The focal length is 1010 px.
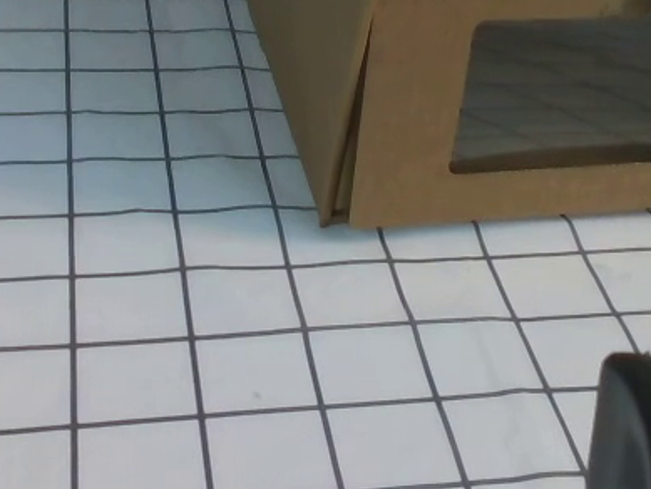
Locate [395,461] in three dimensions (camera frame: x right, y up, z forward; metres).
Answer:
(0.027, -0.082, 0.390)

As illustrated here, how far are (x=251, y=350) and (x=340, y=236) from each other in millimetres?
82

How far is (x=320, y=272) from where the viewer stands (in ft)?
1.503

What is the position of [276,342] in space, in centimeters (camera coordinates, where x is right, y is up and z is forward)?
(-2.0, -4.1, 42.6)

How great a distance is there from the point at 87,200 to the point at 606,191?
0.249 meters

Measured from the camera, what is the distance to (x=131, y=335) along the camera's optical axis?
0.421 m

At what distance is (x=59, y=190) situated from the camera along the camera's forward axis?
1.574 feet

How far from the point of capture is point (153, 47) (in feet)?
1.884

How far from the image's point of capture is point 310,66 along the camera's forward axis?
480mm

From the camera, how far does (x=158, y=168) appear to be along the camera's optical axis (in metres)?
0.499

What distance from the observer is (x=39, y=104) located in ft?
1.724

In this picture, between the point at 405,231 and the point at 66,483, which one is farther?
the point at 405,231

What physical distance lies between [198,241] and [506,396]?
15.3 cm

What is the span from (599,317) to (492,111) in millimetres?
103

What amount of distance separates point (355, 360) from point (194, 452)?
0.079 m

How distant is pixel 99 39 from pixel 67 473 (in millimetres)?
287

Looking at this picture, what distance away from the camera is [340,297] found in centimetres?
44.8

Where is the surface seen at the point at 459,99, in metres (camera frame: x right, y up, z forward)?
(0.058, 0.063, 0.439)

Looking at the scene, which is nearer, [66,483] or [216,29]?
[66,483]

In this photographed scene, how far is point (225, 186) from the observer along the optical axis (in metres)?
0.494
